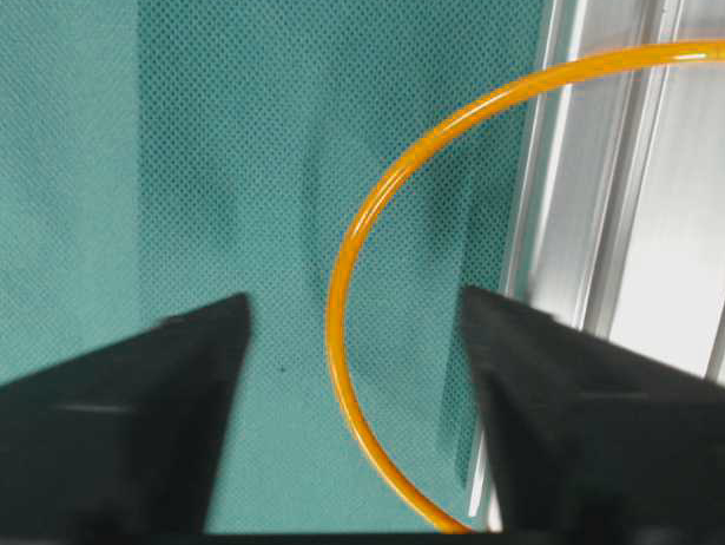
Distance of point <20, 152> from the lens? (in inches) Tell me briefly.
From the lens, point <20, 152> is about 7.2 inches away.
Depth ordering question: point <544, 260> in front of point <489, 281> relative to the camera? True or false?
true
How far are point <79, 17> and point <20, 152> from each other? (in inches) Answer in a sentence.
Measured point to point, point <79, 17> and point <20, 152> are 1.4 inches apart.
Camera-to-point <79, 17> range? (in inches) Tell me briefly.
The range from the camera to point <79, 17> is 6.8 inches.
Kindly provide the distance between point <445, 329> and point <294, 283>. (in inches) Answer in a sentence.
Measured point to point, point <445, 329> and point <294, 283> are 1.6 inches apart.
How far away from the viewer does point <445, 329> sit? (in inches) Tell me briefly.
By my estimate, point <445, 329> is 7.9 inches from the camera.
